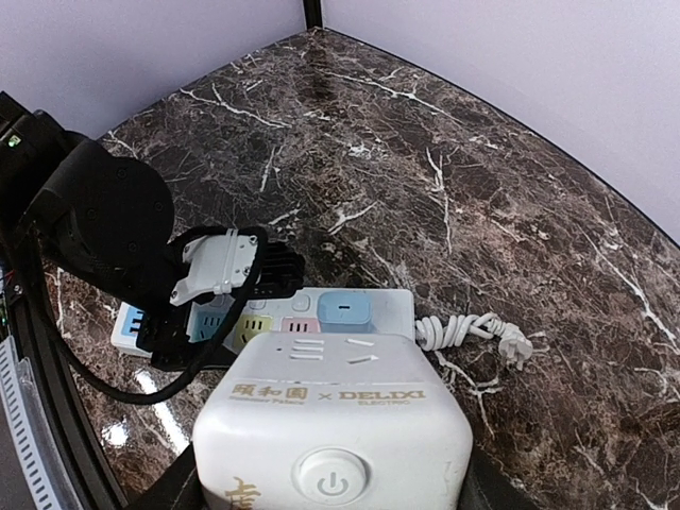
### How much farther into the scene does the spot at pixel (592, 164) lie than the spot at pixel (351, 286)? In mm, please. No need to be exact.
about 79 mm

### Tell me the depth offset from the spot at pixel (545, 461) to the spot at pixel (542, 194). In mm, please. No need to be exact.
about 161 mm

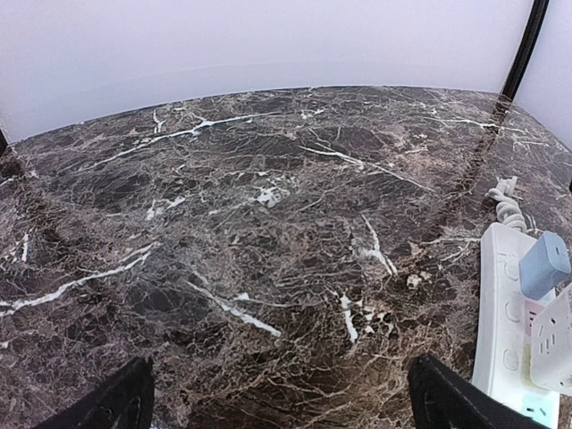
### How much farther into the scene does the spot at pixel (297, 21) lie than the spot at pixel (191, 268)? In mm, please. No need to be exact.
about 181 mm

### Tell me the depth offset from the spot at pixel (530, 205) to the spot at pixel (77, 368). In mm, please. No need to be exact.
about -145 mm

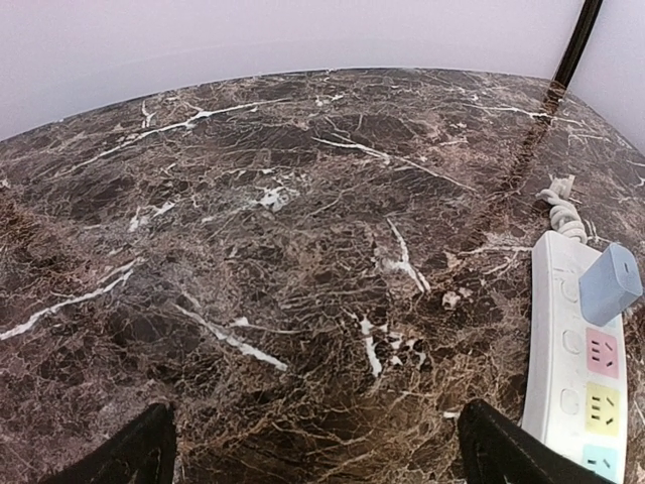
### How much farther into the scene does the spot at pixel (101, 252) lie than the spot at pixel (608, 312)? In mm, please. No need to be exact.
about 64 mm

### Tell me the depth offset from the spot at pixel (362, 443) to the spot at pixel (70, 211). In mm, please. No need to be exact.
about 92 mm

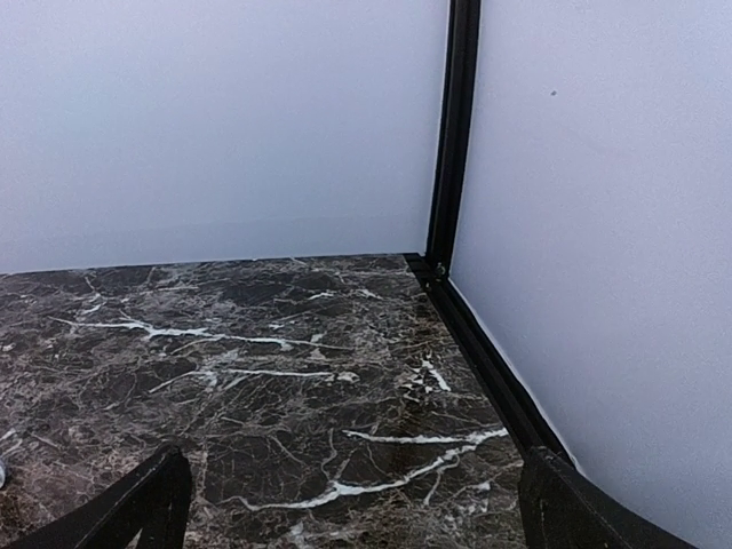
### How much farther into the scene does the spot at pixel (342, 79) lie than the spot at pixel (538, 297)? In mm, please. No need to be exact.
about 89 mm

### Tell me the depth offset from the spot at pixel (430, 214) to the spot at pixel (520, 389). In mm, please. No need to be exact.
about -181 mm

